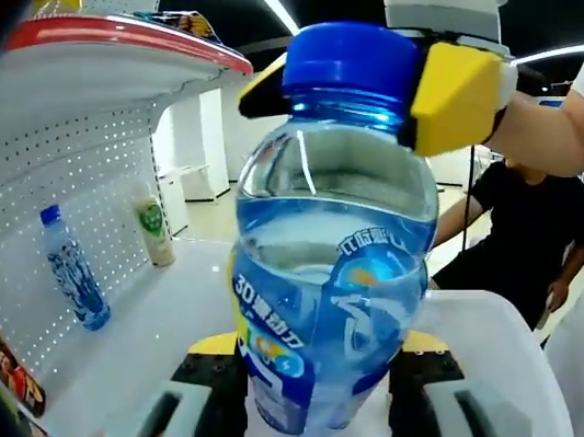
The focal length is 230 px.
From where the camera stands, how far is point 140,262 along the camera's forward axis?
1.528 ft

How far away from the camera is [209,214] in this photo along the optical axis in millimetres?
3545

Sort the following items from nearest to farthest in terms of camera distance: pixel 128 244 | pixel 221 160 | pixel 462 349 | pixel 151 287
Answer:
pixel 462 349 → pixel 151 287 → pixel 128 244 → pixel 221 160

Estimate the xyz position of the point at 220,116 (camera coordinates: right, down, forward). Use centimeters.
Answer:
(-145.5, -201.2, 414.0)

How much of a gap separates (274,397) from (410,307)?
63 mm

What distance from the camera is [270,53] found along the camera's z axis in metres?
3.720

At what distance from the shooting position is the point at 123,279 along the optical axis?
40.0 cm

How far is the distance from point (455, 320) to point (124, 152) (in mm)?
660

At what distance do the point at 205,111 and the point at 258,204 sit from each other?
4388mm

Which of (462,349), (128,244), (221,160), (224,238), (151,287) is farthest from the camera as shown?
(221,160)

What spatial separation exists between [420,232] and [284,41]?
4312 mm

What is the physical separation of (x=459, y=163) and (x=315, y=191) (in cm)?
488.7

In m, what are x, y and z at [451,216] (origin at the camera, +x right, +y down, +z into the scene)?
(0.548, -0.010, 0.658)

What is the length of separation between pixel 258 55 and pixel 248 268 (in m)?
5.032

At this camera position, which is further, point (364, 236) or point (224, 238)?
point (224, 238)

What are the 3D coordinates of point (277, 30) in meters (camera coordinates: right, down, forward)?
(-0.323, -2.978, 2.759)

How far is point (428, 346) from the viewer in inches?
2.90

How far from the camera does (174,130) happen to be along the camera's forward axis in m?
3.797

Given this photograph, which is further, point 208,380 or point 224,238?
point 224,238

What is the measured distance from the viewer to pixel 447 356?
0.209 feet

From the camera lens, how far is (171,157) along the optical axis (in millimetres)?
4011

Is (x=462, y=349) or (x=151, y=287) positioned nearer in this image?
(x=462, y=349)

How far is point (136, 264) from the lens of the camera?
45.3 cm
